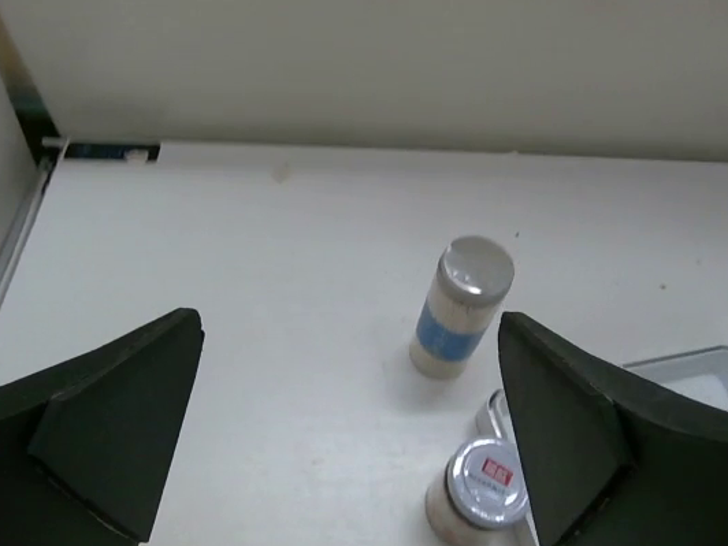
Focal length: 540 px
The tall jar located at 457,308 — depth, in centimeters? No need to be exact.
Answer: around 42 cm
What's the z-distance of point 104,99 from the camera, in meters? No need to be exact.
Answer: around 0.64 m
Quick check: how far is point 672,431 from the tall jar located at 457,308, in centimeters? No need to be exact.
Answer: around 36 cm
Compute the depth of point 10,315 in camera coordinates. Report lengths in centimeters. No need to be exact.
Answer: around 52 cm
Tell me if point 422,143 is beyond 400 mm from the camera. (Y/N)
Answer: Y
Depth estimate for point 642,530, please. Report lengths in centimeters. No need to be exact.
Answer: around 7 cm
